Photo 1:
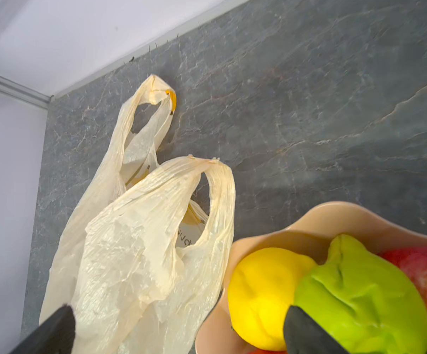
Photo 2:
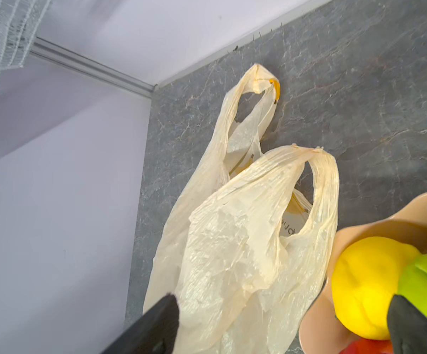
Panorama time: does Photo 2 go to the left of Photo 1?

Yes.

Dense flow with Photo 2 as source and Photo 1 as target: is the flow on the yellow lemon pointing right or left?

Left.

